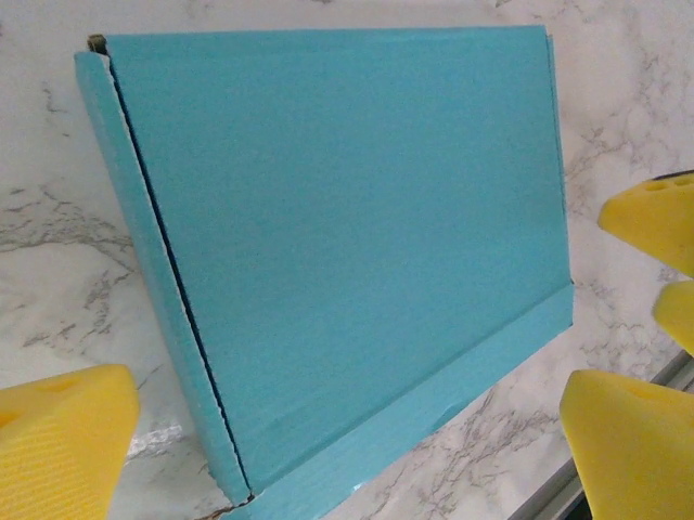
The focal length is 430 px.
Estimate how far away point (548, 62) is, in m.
0.197
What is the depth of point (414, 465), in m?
0.213
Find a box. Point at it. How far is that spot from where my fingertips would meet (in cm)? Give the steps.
Where the fingertips would meet: pixel (349, 390), depth: about 9.5 cm
Box: pixel (336, 237), depth: about 13.5 cm
Forward = object depth - fingertip depth = 13.5 - 9.5 = 4.0 cm
Right of the fingertips: about -0.4 cm
Down from the fingertips: about -3.6 cm
Straight-line distance = sqrt(forward^2 + right^2 + down^2) = sqrt(4.0^2 + (-0.4)^2 + (-3.6)^2) = 5.4 cm
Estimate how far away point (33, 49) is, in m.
0.110
